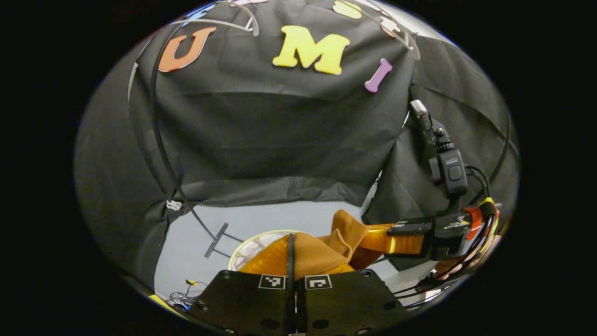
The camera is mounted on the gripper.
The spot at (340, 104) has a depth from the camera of 64.8 cm.
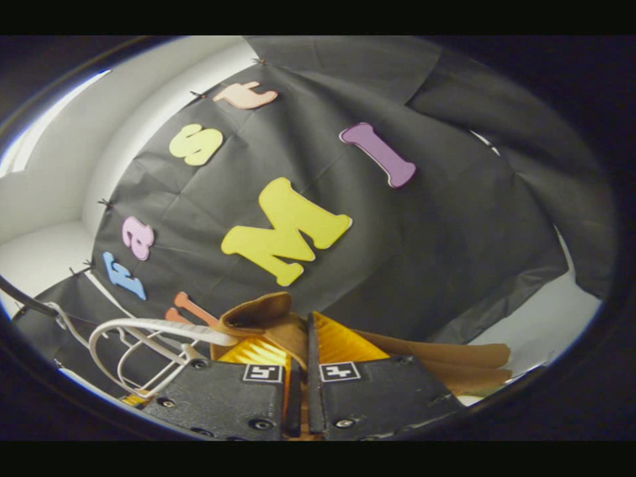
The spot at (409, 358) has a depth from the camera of 7.6 cm.
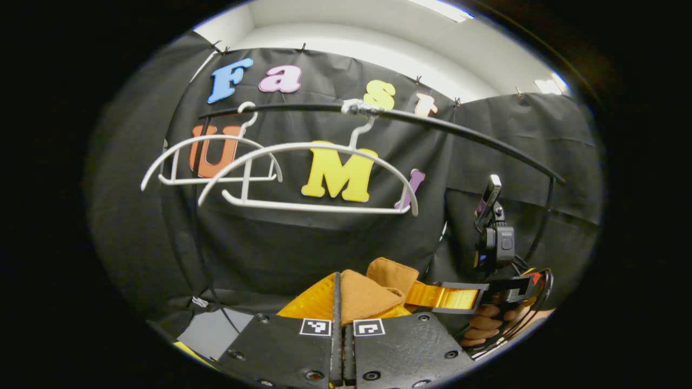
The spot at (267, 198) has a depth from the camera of 68.6 cm.
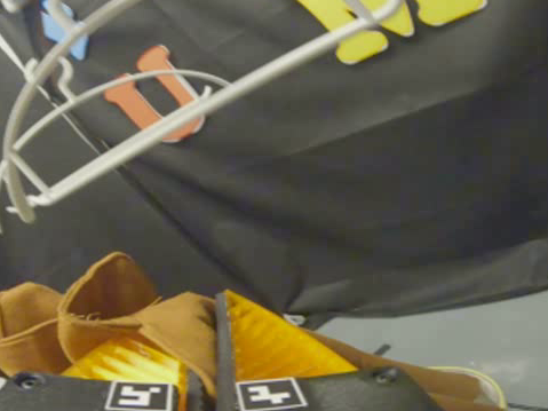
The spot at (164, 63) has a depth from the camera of 83.0 cm.
